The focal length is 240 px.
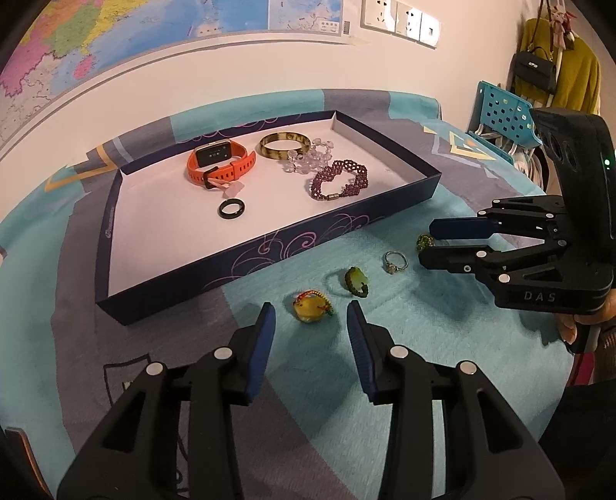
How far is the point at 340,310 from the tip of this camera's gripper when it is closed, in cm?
2.1

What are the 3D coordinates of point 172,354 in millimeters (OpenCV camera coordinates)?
(-81, 63, 113)

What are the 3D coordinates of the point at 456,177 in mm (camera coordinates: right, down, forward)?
(192, -92, 258)

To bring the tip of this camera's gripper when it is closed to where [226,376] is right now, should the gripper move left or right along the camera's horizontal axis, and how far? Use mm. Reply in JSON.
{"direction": "left", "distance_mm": 28}

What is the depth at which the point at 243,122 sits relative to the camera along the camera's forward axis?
313mm

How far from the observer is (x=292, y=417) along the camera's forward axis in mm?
98

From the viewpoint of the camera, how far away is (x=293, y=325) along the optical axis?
0.133 m

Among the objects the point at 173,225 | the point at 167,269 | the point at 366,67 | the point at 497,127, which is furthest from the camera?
the point at 497,127

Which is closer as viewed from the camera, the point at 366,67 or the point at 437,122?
the point at 366,67

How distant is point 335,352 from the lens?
0.123 meters

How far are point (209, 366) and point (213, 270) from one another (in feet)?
0.237

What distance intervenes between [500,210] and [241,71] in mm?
370

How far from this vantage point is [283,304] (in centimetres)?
14.1

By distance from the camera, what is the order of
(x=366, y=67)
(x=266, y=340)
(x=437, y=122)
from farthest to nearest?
(x=437, y=122)
(x=366, y=67)
(x=266, y=340)

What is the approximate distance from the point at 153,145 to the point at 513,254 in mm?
408

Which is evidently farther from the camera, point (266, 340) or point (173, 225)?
point (173, 225)

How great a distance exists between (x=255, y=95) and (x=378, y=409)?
0.405 metres

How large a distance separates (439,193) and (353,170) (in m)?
0.099

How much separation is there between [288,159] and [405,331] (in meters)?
0.206

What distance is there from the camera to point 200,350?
11.7 cm

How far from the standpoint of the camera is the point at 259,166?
0.236 metres

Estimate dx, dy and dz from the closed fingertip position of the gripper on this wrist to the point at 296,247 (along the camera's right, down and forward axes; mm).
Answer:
(-9, -35, 28)

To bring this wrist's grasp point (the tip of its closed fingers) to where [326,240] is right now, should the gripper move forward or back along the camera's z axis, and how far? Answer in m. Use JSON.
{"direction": "forward", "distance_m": 0.042}

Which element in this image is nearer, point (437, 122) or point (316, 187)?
point (316, 187)

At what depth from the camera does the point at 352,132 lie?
28.6 centimetres

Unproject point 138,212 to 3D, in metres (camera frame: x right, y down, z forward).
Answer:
(-0.167, -0.035, 0.185)

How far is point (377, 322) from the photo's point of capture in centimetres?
13.6
